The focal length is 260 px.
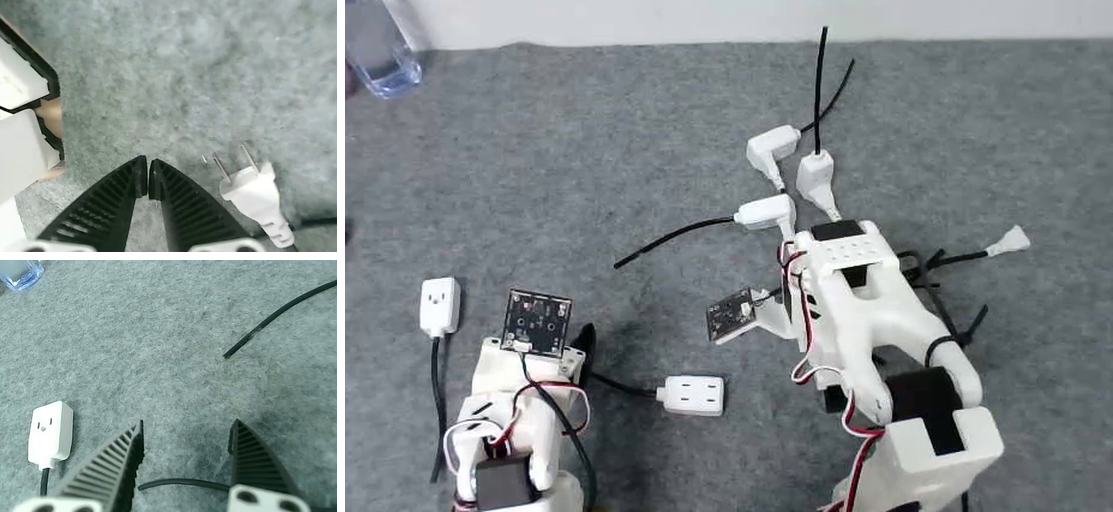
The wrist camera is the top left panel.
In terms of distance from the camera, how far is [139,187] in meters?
0.119

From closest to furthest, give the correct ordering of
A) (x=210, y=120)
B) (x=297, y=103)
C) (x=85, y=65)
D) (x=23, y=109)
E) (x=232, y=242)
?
(x=232, y=242)
(x=297, y=103)
(x=210, y=120)
(x=85, y=65)
(x=23, y=109)

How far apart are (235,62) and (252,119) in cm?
2.6

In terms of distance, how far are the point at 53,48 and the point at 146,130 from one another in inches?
2.86

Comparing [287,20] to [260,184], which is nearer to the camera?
[287,20]

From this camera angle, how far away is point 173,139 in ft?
0.460

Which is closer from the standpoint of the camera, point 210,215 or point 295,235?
point 210,215

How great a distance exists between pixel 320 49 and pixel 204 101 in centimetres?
4.9

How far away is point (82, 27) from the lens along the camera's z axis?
135 mm

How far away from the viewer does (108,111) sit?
0.153m

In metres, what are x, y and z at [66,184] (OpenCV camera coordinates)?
(-0.082, 0.046, 0.210)

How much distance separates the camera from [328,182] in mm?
113

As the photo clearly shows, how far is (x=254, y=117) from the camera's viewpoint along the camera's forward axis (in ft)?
0.375

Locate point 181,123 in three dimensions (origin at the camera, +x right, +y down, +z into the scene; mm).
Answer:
(7, -1, 133)

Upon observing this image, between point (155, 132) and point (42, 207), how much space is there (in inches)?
6.72

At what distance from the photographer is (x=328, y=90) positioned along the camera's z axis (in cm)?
9.7

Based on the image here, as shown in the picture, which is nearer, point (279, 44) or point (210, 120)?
point (279, 44)

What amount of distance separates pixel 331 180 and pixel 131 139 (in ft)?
0.334

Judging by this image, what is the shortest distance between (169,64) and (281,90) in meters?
0.050

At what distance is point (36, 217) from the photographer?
0.876 ft

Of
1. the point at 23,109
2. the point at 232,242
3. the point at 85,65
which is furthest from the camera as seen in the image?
the point at 23,109

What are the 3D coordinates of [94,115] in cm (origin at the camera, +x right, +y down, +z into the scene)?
(-4.6, -0.6, 16.0)

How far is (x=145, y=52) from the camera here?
0.125 metres
